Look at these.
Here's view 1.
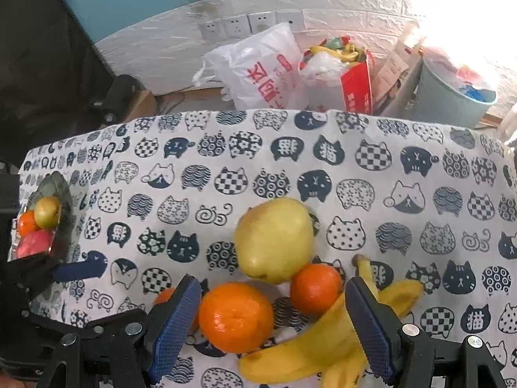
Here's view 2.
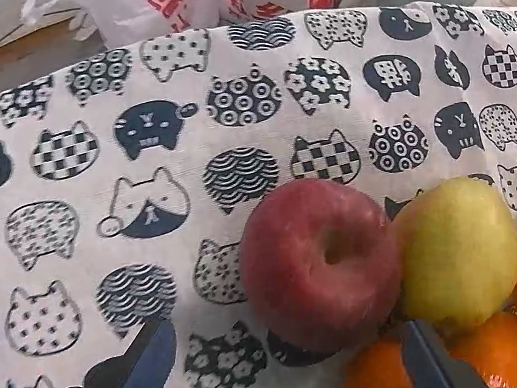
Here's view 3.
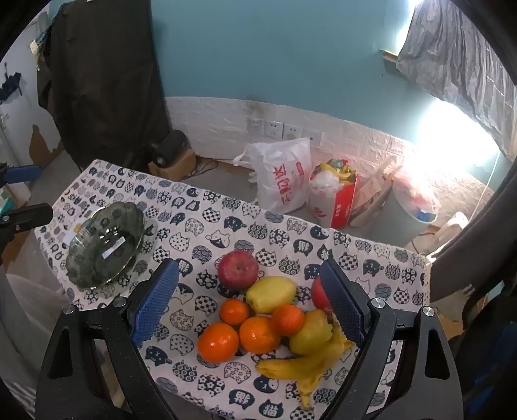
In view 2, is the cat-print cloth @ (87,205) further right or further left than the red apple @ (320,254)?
left
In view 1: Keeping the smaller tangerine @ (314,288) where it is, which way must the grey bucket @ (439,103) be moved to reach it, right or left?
left
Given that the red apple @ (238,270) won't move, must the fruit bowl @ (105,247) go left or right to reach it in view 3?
right
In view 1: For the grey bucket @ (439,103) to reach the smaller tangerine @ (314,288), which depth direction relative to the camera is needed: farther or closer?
closer
